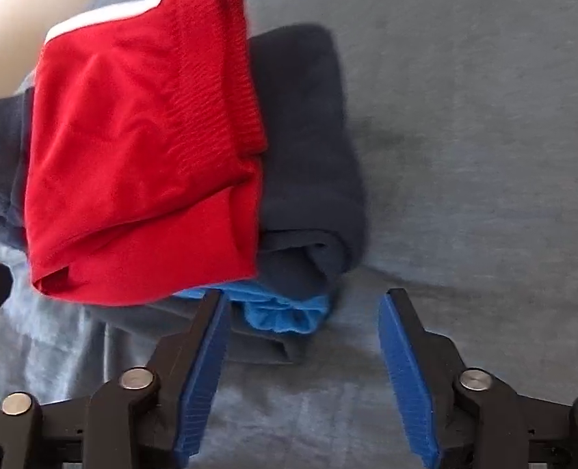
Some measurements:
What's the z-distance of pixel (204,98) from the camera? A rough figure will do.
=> Close to 207 millimeters.
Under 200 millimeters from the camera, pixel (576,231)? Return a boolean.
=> false
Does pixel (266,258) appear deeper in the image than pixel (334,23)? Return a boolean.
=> false
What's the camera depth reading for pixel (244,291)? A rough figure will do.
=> Around 222 millimeters.
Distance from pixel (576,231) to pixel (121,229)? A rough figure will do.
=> Straight line: 283 millimeters.
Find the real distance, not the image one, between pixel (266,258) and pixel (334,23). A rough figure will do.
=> ~337 millimeters
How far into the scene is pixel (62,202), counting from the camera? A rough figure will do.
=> Somewhere near 210 millimeters.
